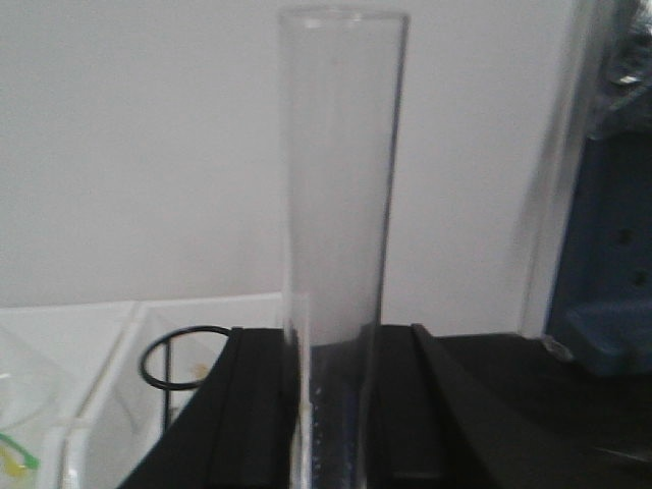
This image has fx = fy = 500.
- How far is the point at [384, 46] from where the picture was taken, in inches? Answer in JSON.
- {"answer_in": 3.3}
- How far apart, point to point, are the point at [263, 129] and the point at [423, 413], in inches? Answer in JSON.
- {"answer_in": 18.3}
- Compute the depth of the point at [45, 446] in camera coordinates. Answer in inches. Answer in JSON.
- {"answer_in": 13.6}
